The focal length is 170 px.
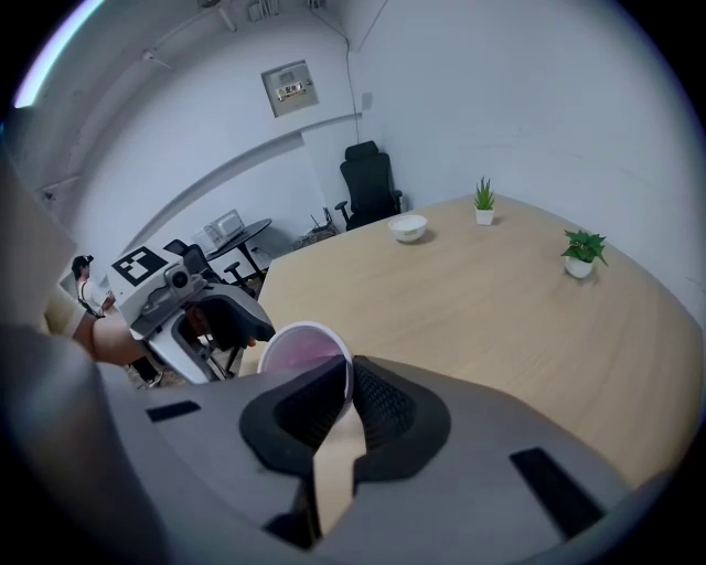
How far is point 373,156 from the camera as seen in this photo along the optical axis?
149.8 centimetres

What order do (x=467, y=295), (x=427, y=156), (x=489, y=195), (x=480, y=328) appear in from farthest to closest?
1. (x=427, y=156)
2. (x=489, y=195)
3. (x=467, y=295)
4. (x=480, y=328)

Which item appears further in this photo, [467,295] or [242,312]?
[467,295]

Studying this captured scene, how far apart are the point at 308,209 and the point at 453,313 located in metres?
1.988

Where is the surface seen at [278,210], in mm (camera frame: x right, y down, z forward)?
(-876, -777, 1818)

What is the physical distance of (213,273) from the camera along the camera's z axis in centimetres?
101.4

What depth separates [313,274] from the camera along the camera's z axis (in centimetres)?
43.6

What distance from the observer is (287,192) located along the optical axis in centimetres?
173.6

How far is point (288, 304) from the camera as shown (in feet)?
1.203

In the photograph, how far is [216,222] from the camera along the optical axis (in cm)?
127.4

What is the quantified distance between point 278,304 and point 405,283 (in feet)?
0.960

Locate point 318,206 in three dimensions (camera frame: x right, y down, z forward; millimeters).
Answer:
(-409, -827, 1906)

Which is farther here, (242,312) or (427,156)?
(427,156)

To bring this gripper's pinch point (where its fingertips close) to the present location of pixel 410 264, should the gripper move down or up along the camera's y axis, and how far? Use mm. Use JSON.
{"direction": "up", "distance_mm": 78}

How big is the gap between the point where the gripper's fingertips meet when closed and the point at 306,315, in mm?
237

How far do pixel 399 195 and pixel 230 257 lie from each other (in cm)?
212.7

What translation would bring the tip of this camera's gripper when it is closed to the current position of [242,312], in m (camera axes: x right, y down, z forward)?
(-0.106, -0.014, 0.045)

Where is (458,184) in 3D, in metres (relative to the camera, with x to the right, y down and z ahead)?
(0.643, -0.549, 0.836)

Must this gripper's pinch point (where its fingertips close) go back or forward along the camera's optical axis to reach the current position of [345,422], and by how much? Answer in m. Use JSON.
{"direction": "forward", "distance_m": 0.055}

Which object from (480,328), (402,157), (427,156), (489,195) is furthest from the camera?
(402,157)

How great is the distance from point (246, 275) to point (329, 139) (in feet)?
6.405

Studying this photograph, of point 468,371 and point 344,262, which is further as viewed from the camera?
point 344,262

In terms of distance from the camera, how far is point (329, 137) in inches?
58.06

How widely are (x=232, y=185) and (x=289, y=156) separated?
0.747m

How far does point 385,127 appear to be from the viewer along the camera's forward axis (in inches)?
49.04

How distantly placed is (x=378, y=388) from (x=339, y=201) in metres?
2.041

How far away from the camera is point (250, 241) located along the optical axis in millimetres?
1928
